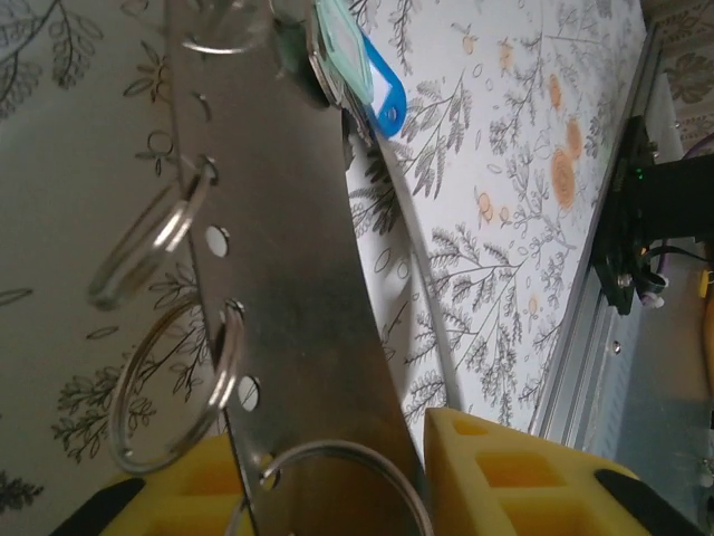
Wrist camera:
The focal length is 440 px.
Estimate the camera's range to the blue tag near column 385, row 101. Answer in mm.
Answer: 149 mm
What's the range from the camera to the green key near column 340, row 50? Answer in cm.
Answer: 12.1 cm
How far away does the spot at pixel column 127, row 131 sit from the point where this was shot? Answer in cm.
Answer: 9.5 cm
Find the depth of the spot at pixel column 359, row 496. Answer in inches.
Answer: 3.0 in
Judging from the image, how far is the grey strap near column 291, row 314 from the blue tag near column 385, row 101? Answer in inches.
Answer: 3.8 in
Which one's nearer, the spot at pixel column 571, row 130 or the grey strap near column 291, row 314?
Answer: The grey strap near column 291, row 314
